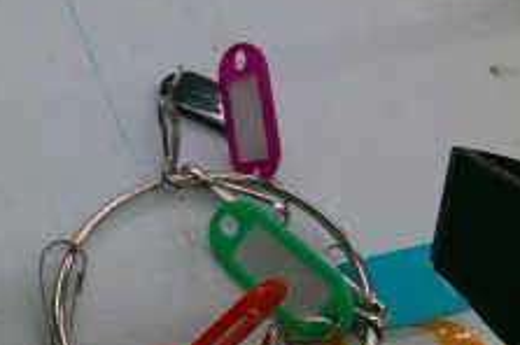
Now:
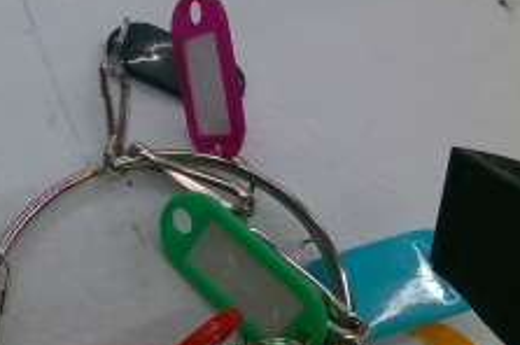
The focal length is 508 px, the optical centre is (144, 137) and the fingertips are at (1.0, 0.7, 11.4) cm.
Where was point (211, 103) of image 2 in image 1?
[251, 134]
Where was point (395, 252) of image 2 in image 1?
[406, 261]
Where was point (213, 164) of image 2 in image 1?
[253, 184]
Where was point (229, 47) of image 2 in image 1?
[269, 88]
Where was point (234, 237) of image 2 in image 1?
[274, 236]
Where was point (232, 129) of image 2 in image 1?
[269, 155]
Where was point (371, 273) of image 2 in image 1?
[387, 277]
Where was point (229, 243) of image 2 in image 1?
[270, 241]
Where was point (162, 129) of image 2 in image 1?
[208, 157]
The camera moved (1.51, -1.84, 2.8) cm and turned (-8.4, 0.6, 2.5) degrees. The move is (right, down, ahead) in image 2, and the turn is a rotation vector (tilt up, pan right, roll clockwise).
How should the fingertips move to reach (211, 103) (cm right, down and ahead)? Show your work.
Match in image 1: (251, 134)
Lens distortion: small
Corrected for the turn = (251, 134) rotated by (8.4, -0.6, -2.5) degrees = (245, 54)
Shift in y = 54 - 103 = -49 px
Pixels from centre = 54 - 137 = -83 px
Depth = (focal length · move down - pixels from centre · move ahead) / shift = (508 · (-1.84) - (-83) · 2.8) / (-49) = (-934.72 - (-232.4)) / (-49) = -702.32 / (-49) = 14.3 cm
Right of the camera = (x - centre x) · depth / focal length = (211 - 144) · 14.3 / 508 = 1.9 cm
Down from the camera = (y - centre y) · depth / focal length = (103 - 137) · 14.3 / 508 = -1.0 cm
Offset = (right, down, depth) - fingertips = (1.9, -1.0, 14.3) - (1.0, 0.7, 11.4) = (0.9, -1.7, 2.9) cm
Between the fingers? no
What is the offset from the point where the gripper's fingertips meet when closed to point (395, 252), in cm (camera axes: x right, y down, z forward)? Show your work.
Match in image 1: (406, 261)
Lens distortion: small
Corrected for the turn = (406, 261) rotated by (8.4, -0.6, -2.5) degrees = (397, 173)
Shift in y = 173 - 252 = -79 px
Pixels from centre = 173 - 137 = 36 px
Depth = (focal length · move down - pixels from centre · move ahead) / shift = (508 · (-1.84) - 36 · 2.8) / (-79) = (-934.72 - 100.8) / (-79) = -1035.52 / (-79) = 13.1 cm
Right of the camera = (x - centre x) · depth / focal length = (395 - 144) · 13.1 / 508 = 6.5 cm
Down from the camera = (y - centre y) · depth / focal length = (252 - 137) · 13.1 / 508 = 3.0 cm
Offset = (right, down, depth) - fingertips = (6.5, 3.0, 13.1) - (1.0, 0.7, 11.4) = (5.5, 2.3, 1.7) cm
Between the fingers? no
